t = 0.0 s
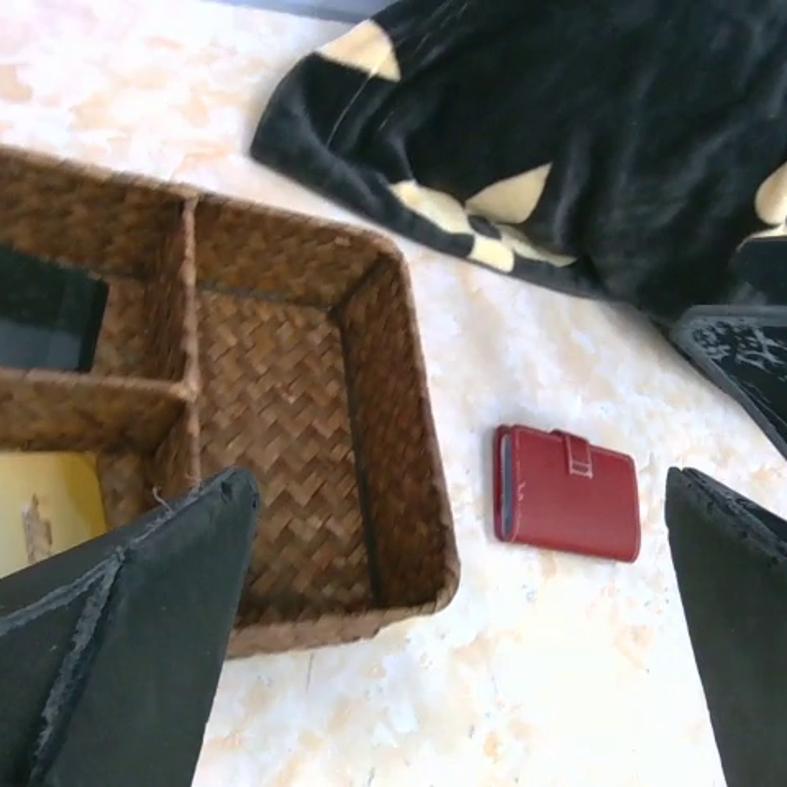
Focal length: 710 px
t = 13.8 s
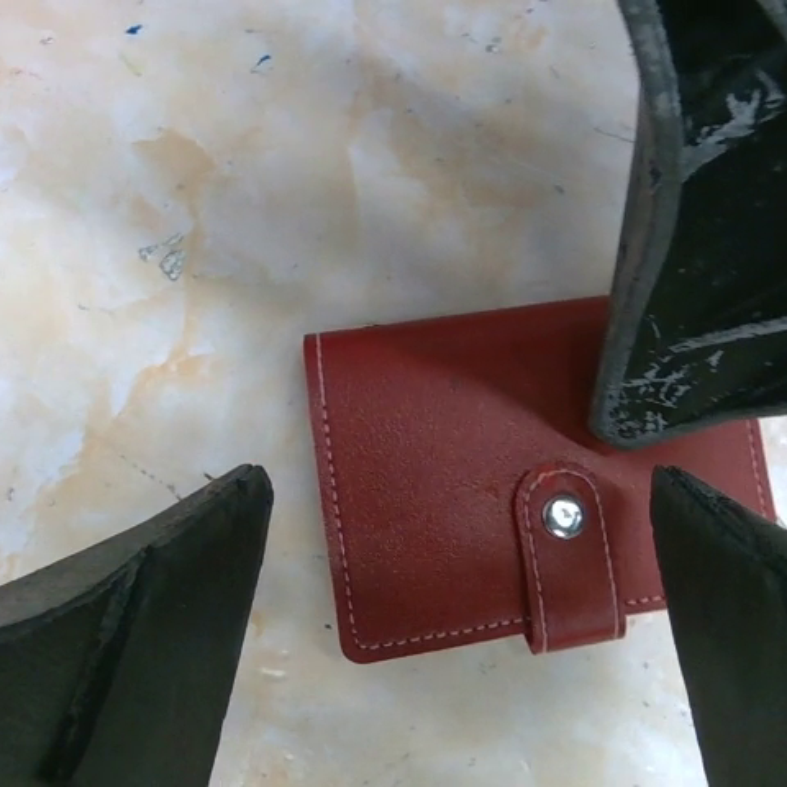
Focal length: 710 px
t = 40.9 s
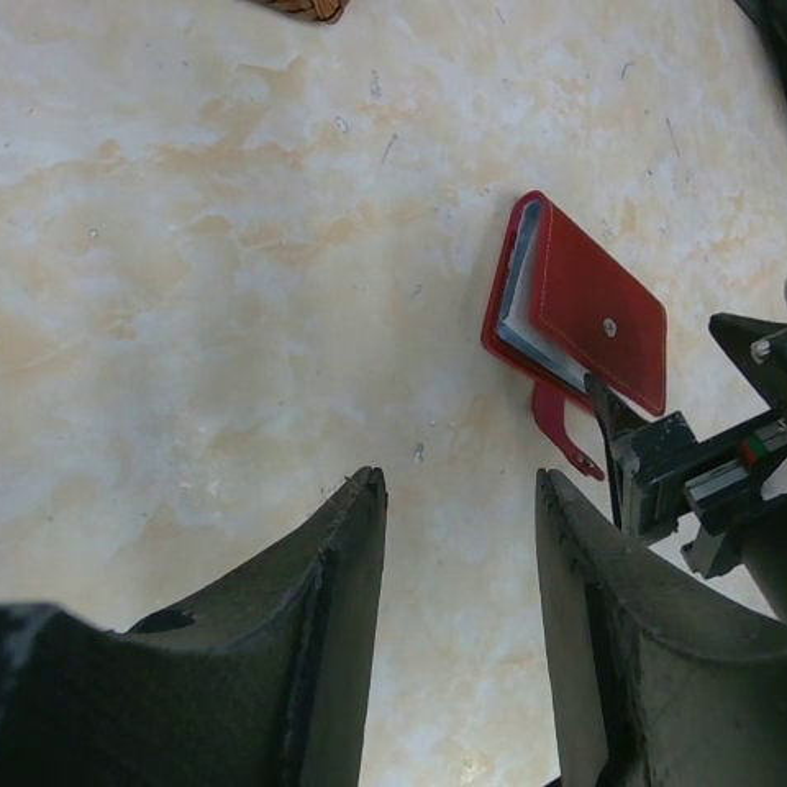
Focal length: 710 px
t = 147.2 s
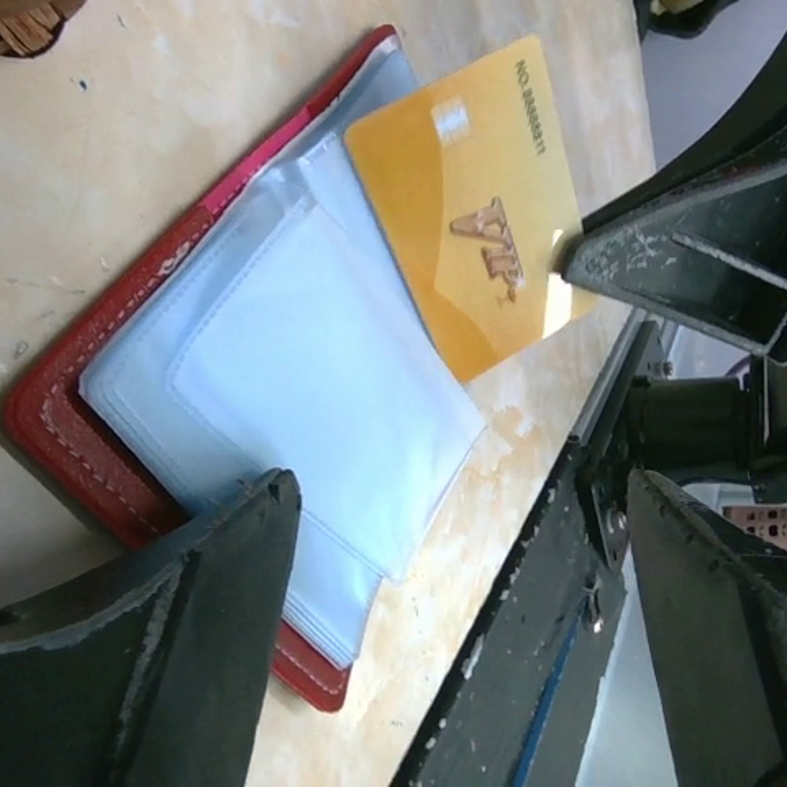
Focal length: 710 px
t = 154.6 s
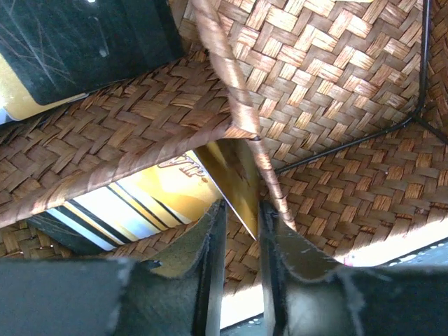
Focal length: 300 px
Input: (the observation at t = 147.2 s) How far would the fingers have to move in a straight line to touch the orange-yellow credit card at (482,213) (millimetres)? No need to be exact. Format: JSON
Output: {"result_mm": 79}
